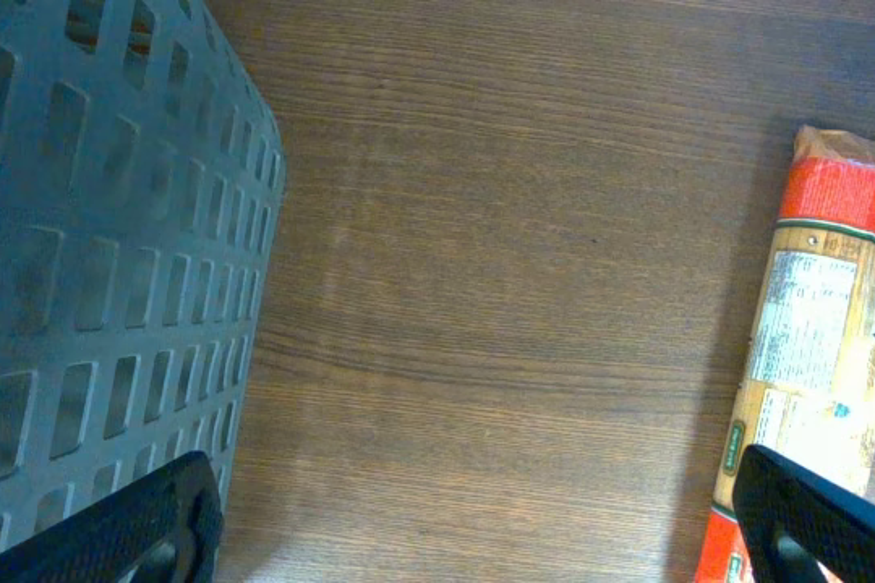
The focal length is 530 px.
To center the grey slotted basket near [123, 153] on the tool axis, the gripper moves 120 millimeters to the left and 37 millimeters up.
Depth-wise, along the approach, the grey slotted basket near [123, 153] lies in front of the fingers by 109 millimeters.
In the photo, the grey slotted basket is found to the left of the gripper.
